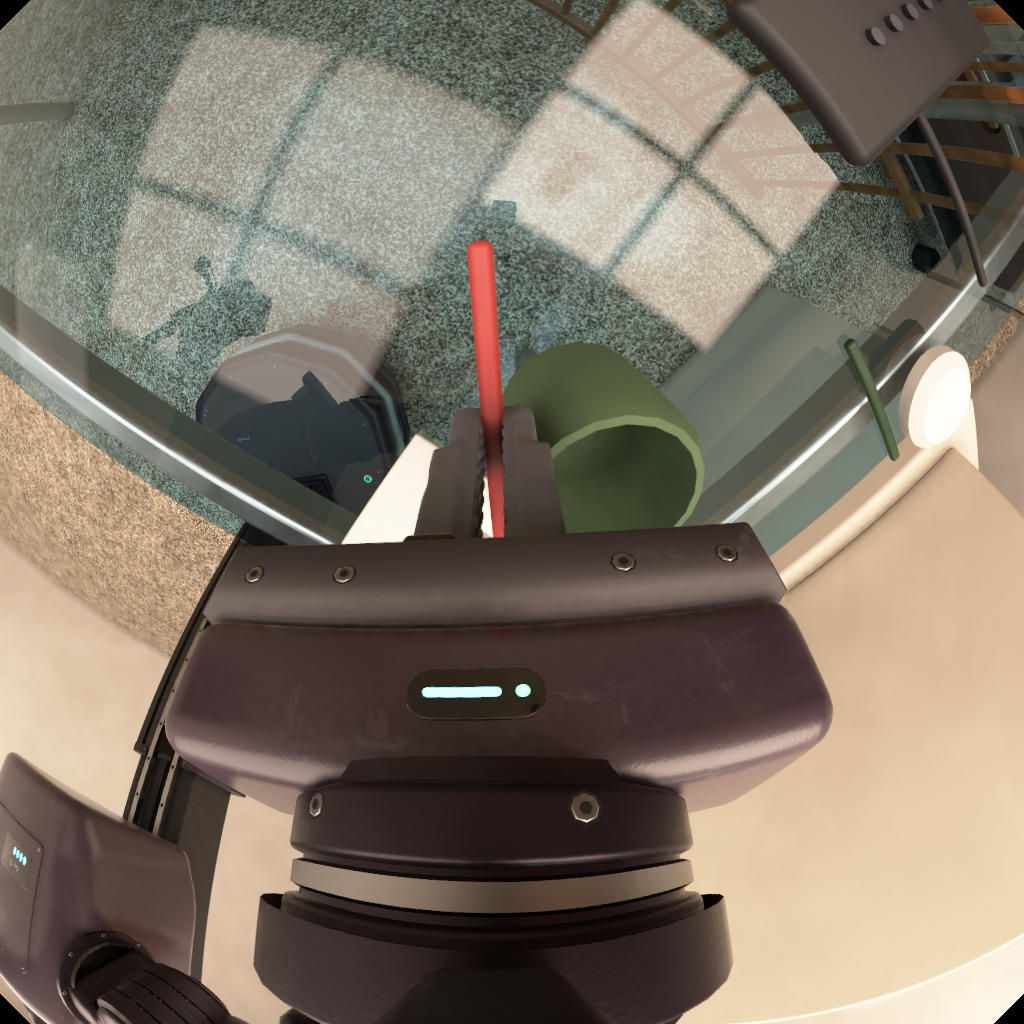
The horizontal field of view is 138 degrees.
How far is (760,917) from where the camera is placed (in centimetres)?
28.9

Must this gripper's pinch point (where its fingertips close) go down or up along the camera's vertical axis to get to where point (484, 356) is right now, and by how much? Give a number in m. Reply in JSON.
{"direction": "up", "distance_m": 0.019}

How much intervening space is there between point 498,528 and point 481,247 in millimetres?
111

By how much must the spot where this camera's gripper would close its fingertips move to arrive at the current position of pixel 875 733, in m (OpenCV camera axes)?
(0.447, 0.300, 0.167)

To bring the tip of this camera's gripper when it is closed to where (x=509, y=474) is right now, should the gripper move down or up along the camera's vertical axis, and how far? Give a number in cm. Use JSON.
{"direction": "down", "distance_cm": 2.1}

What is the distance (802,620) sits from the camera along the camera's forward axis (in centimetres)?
49.8

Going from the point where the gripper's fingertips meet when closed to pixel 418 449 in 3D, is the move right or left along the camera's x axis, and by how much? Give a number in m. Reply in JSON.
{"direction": "left", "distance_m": 0.051}

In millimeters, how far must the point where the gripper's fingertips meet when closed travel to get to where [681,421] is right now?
77

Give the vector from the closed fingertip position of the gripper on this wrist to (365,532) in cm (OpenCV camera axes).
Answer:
(-10.1, 4.7, 13.9)

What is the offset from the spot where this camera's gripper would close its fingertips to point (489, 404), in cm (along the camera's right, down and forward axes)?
(-0.1, -0.5, -1.7)

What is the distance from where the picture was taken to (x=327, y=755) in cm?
4.6

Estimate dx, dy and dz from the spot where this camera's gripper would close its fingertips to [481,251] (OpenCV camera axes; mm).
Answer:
(-2, -46, -51)

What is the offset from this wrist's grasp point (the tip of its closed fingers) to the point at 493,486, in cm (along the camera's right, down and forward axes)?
(0.0, 2.2, 0.5)

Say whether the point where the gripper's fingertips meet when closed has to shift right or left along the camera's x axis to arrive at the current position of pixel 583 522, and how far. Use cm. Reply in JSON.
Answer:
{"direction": "right", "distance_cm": 4.6}

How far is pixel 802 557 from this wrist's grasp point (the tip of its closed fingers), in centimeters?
55.9

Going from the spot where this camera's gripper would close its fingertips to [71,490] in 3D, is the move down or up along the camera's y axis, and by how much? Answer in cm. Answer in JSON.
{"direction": "up", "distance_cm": 6.5}

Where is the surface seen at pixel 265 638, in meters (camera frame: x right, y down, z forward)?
(-0.041, 0.021, 0.061)

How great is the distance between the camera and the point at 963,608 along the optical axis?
0.963 feet
